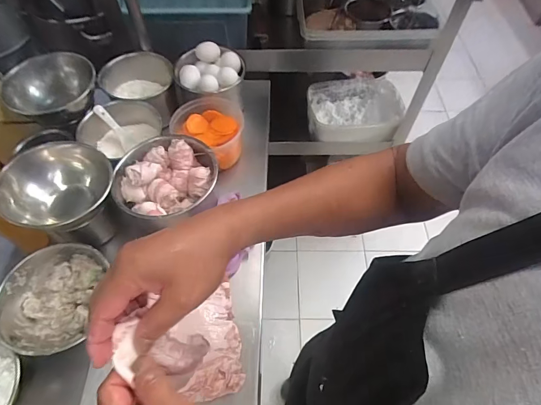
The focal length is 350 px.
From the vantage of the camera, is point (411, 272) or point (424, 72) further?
point (424, 72)

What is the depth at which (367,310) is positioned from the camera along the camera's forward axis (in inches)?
12.92

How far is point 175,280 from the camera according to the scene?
285mm

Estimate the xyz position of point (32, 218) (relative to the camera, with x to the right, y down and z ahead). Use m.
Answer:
(-0.367, 0.025, 0.539)

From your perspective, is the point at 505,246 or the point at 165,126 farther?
the point at 165,126

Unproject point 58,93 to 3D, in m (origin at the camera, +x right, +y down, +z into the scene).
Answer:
(-0.427, -0.219, 0.708)

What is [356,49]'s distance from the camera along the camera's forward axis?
0.83 m

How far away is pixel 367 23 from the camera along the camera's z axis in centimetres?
82.6

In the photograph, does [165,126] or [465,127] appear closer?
[465,127]

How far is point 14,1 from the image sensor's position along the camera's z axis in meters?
0.70

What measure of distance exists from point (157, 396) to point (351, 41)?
0.80m

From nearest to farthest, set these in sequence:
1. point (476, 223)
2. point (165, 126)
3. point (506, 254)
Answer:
1. point (506, 254)
2. point (476, 223)
3. point (165, 126)

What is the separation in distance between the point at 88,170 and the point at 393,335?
545mm

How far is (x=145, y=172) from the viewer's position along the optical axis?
588 millimetres

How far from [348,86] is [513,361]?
1106 millimetres

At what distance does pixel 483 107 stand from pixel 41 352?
598mm

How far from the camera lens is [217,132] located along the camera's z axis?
2.374 feet

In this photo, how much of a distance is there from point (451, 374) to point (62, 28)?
97.7 cm

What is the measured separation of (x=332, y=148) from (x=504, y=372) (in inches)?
38.89

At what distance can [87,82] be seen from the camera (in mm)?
707

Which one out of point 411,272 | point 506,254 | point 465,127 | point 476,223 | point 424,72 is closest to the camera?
point 506,254

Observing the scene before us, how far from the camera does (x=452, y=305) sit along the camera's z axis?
0.23m

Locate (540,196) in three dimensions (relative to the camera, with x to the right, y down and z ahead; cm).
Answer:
(15.9, -0.3, 20.6)
